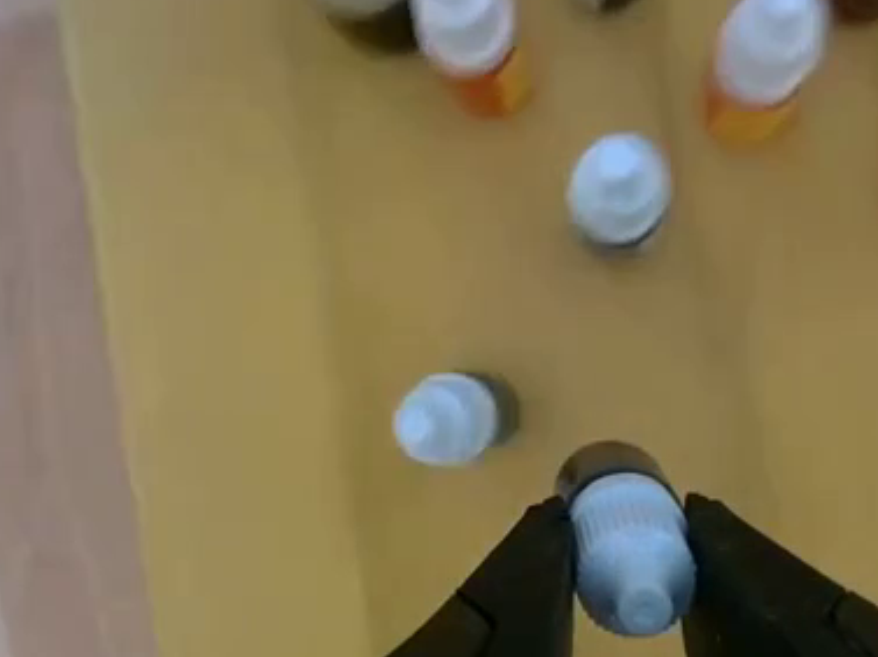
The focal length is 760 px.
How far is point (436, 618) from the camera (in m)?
0.071
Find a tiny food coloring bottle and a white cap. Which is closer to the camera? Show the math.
Tiny food coloring bottle: at (625, 541), depth ≈ 8.7 cm
White cap: at (615, 189), depth ≈ 13.1 cm
Compare the depths: 8.7 < 13.1
Answer: tiny food coloring bottle
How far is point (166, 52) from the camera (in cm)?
18.2
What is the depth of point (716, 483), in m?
0.171
